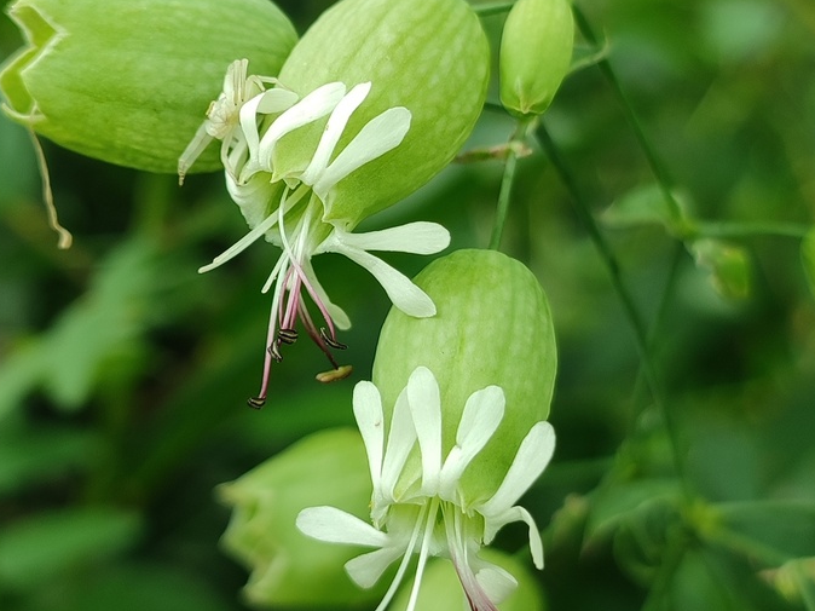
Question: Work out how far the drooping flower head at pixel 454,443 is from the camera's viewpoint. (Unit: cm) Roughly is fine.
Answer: 10

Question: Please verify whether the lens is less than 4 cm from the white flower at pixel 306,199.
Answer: no

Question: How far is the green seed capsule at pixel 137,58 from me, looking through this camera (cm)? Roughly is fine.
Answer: 10

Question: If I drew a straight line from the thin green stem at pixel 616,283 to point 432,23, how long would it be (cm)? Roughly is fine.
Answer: 2

